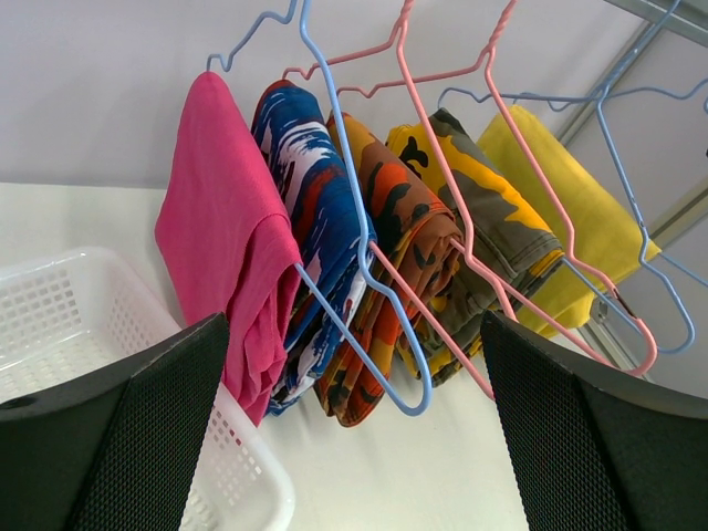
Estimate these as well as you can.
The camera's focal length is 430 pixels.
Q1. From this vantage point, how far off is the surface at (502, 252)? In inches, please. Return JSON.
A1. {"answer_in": 17.6}

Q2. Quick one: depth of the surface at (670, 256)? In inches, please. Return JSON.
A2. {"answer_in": 29.7}

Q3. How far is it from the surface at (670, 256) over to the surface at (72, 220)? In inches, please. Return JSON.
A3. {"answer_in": 37.7}

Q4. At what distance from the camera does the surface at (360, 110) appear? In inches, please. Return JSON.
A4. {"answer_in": 28.4}

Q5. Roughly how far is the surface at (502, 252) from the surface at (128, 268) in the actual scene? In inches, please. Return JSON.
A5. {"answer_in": 15.3}

